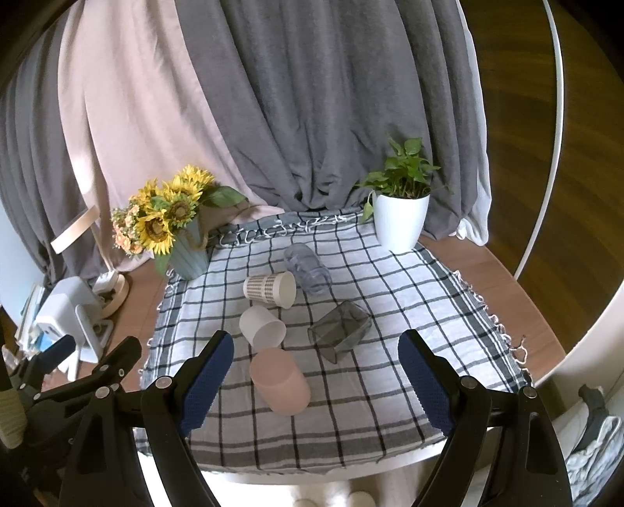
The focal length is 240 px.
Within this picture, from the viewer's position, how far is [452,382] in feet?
0.231

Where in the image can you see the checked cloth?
(390, 280)

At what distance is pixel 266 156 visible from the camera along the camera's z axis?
0.557 metres

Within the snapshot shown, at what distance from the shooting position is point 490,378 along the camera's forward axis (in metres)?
0.298

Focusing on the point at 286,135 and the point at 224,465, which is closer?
the point at 224,465

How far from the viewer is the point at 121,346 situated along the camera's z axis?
118mm

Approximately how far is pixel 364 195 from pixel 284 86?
39.3cm

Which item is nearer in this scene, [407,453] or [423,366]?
[423,366]

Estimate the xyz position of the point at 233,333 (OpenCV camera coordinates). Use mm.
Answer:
(-162, 129, 444)

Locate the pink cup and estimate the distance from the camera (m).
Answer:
(280,380), 0.260 m

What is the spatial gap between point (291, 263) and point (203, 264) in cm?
26.4

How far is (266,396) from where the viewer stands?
272 mm

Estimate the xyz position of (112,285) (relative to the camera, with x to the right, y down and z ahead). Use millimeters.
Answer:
(-629, 55, 545)

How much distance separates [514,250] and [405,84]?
0.482m

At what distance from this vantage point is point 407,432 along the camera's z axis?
27.0 cm

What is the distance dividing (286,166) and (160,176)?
0.360 m

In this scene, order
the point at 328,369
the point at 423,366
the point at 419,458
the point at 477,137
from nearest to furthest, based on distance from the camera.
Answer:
the point at 423,366
the point at 419,458
the point at 328,369
the point at 477,137

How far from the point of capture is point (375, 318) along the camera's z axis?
442mm

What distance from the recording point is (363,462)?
0.250 meters
